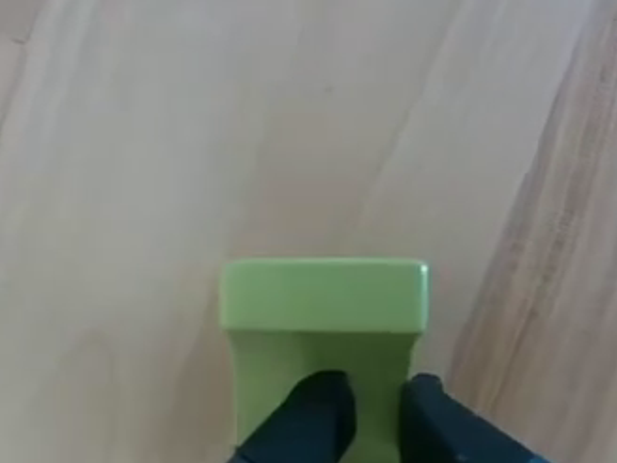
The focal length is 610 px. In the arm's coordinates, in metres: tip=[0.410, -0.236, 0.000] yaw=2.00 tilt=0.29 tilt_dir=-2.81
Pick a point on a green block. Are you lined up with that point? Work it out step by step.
Green block: pixel (320, 313)
Going straight down, the gripper lands at: (358, 414)
Error right in the picture ≈ -0.007 m
Error up in the picture ≈ 0.019 m
Picture right, in the arm's axes = (cos(yaw), sin(yaw)) = (cos(2.00), sin(2.00)) = (-0.416, 0.909)
Picture up, in the arm's axes = (-sin(yaw), cos(yaw)) = (-0.909, -0.416)
Move = error right × picture right + error up × picture up = -0.007 × (-0.416, 0.909) + 0.019 × (-0.909, -0.416) = (-0.014, -0.014) m
Goal = tip + move = (0.410, -0.236) + (-0.014, -0.014) = (0.396, -0.250) m
Distance to move = √((-0.014)² + (-0.014)²) = 0.01980 m
Lined up (within 0.02 m)? 0.01980 < 0.02, so yes
